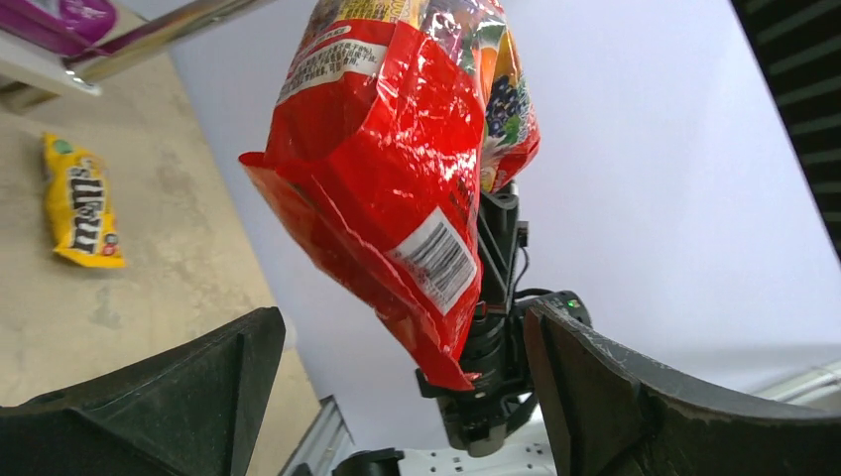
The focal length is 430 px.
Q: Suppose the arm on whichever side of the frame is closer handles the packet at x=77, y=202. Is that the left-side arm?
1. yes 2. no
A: 1. yes
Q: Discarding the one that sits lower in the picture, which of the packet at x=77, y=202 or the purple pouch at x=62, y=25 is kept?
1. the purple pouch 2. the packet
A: 1. the purple pouch
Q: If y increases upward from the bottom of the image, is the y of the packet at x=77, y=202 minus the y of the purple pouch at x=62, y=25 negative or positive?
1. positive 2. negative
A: 2. negative
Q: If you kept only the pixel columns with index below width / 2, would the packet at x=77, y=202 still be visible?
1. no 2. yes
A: 2. yes
